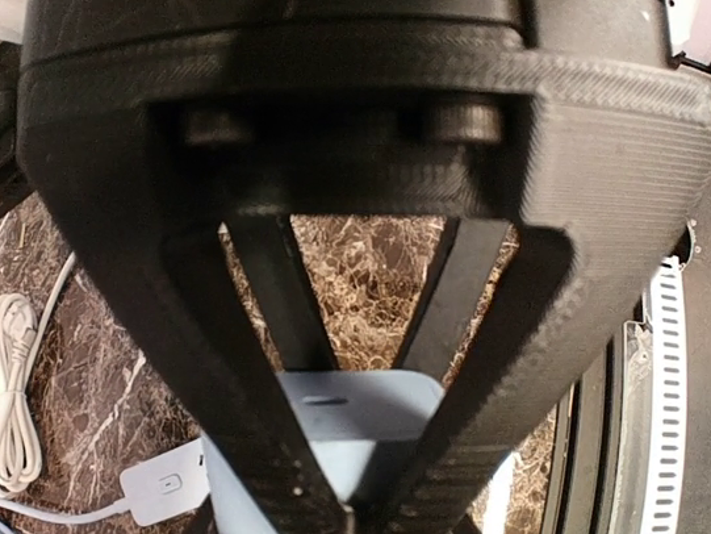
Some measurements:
Euclidean the surface at <149, 274>–the surface at <38, 507> ... 39.3cm
nearer the camera, the surface at <38, 507> or the surface at <408, 57> ... The surface at <408, 57>
Euclidean the surface at <199, 37>–the surface at <90, 409> ... 37.6cm
the surface at <187, 441> to the surface at <408, 57> straight line ... 33.5cm
the surface at <90, 409> observed depth ... 31.3cm
sensor-to-surface at <451, 347> distance ... 9.3cm
the surface at <187, 441> distance to camera ... 30.4cm
